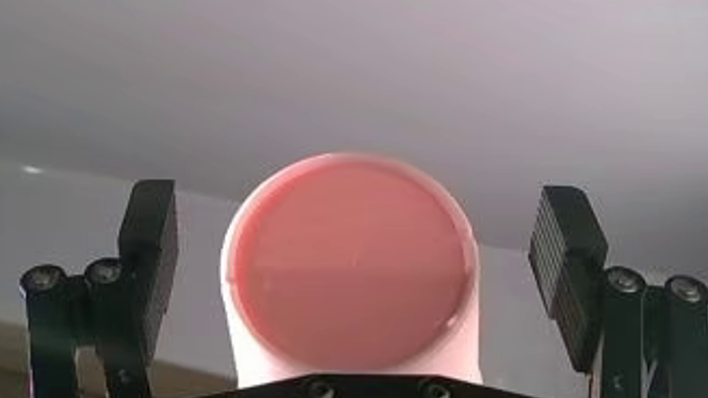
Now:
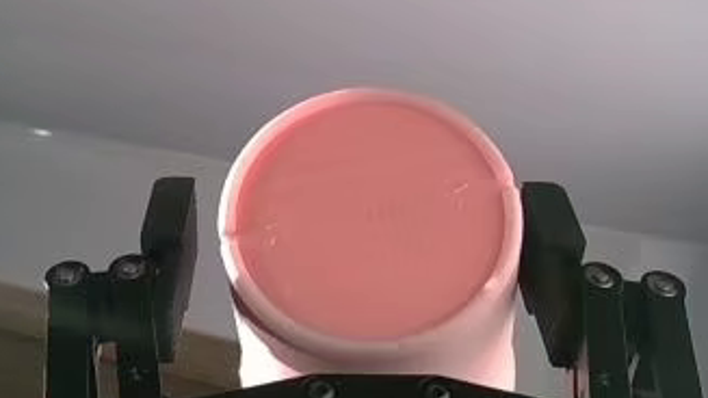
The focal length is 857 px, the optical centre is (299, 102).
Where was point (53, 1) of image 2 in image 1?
[46, 42]
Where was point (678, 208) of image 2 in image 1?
[657, 242]
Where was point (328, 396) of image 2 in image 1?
on the gripper
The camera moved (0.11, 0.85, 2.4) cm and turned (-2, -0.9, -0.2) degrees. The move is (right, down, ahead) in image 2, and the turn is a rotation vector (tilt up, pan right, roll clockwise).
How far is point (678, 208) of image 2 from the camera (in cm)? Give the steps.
Match in image 1: (657, 242)
Lens distortion: small
Corrected for the turn = (657, 242) rotated by (2, 0.9, 0.2) degrees = (671, 214)
Parallax in x = 671 - 678 = -7 px, too small to triangulate
Depth ≈ 94.6 cm
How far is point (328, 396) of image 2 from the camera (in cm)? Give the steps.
Match in image 1: it moves with the camera, so can't triangulate
Depth ≈ 11.9 cm
